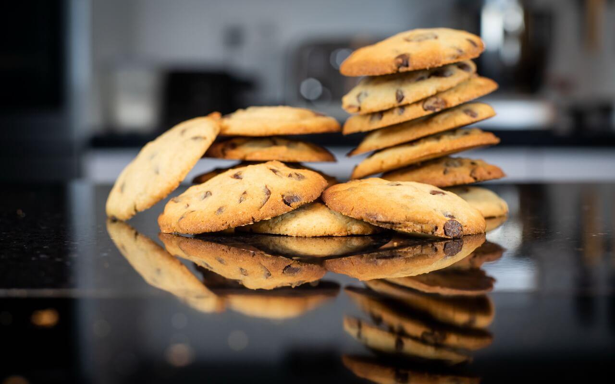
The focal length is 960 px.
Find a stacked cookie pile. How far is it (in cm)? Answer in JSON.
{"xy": [421, 109], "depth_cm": 46.4}
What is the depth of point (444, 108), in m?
0.467
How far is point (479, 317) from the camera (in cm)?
29.5
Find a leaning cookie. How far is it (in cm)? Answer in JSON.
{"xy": [240, 198], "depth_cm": 40.1}
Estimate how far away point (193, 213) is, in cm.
40.9
